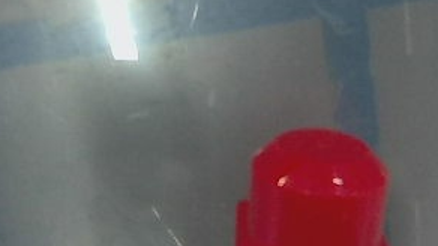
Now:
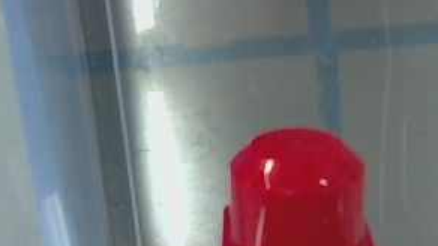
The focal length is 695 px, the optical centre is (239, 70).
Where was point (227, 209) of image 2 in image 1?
moved
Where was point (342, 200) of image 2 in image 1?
moved
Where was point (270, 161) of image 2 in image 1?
moved
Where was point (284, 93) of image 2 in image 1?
[261, 103]
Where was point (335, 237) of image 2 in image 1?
moved
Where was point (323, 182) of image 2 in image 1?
moved
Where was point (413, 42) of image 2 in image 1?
out of view
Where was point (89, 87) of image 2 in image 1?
out of view
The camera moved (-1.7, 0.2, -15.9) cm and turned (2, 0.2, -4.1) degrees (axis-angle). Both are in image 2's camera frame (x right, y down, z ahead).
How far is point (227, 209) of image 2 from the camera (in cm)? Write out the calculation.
Same point in image 1: it moved, so can't triangulate
Depth: about 14.9 cm
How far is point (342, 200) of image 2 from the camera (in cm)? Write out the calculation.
Same point in image 1: it moved, so can't triangulate
Depth: about 12.5 cm
